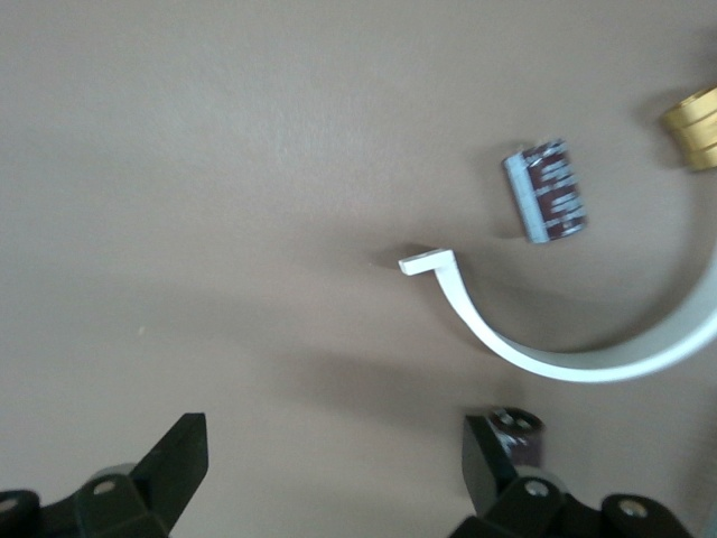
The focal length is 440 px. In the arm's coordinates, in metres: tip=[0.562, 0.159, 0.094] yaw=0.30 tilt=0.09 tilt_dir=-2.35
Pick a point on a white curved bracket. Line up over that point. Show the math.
White curved bracket: pixel (683, 333)
Going straight down, the gripper lands at: (358, 355)
Error right in the picture ≈ 0.173 m
Error up in the picture ≈ 0.019 m
Picture right, in the arm's axes = (cos(yaw), sin(yaw)) = (cos(0.30), sin(0.30)) = (0.955, 0.296)
Picture up, in the arm's axes = (-sin(yaw), cos(yaw)) = (-0.296, 0.955)
Move = error right × picture right + error up × picture up = 0.173 × (0.955, 0.296) + 0.019 × (-0.296, 0.955) = (0.160, 0.069) m
Goal = tip + move = (0.562, 0.159) + (0.160, 0.069) = (0.722, 0.228) m
Length of the move = √(0.160² + 0.069²) = 0.174 m
Lined up before the move (within 0.02 m)? 0.174 ≥ 0.02, so no
